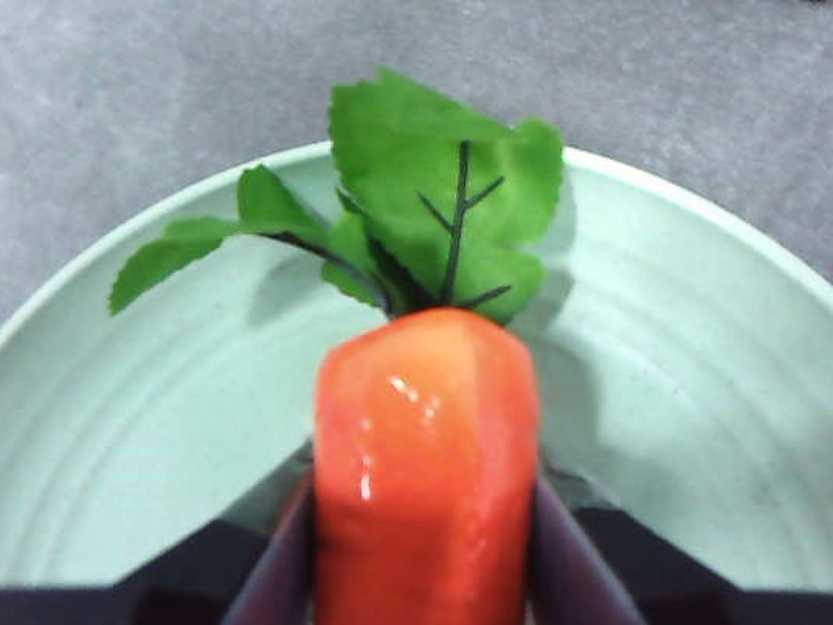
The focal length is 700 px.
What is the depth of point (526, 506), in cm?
10.5
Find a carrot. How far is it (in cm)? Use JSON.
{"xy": [427, 404], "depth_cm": 10.0}
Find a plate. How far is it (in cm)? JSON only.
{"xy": [718, 388], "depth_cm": 13.4}
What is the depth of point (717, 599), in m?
0.063
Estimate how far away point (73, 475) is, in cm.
15.8
